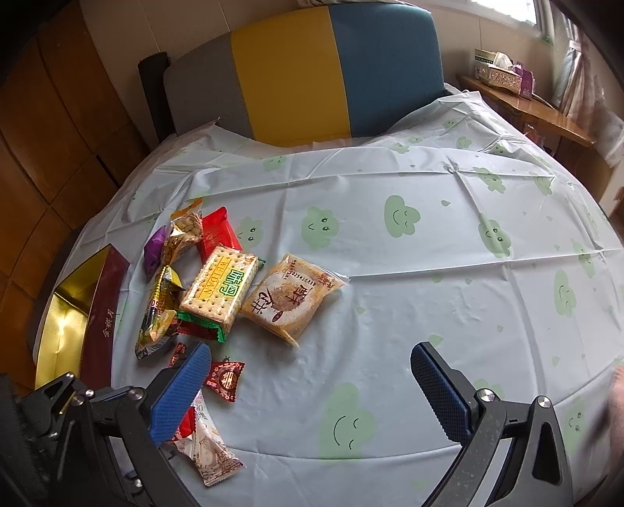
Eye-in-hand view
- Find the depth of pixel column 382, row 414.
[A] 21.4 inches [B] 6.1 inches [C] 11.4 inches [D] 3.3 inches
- [B]
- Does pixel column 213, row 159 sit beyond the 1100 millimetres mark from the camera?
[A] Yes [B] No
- [B]
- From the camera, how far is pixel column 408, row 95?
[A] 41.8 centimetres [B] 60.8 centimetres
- [B]
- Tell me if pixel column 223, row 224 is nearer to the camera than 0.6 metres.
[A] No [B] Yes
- [B]
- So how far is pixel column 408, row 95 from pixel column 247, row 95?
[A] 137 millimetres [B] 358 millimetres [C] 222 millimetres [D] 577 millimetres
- [D]
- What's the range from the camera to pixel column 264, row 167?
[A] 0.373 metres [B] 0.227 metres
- [A]
